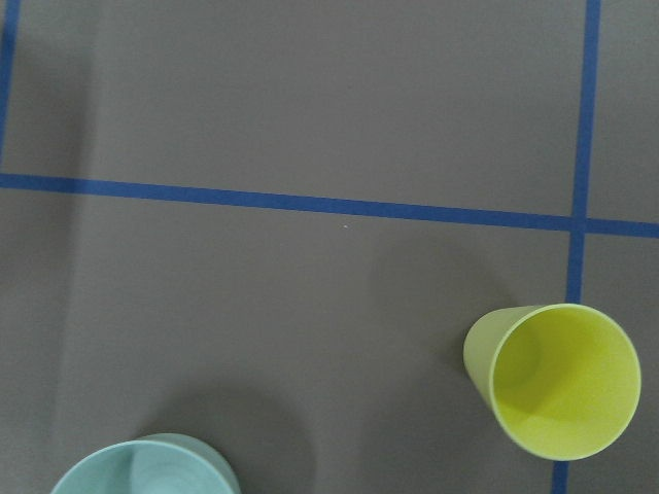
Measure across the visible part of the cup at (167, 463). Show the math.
Physical size ≈ 8.4 cm
Opposite edges: (77, 463), (228, 463)
Apparent size = 228 − 77 = 151 px
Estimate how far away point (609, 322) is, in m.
0.235
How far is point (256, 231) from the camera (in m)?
0.316
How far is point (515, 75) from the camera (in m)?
0.319
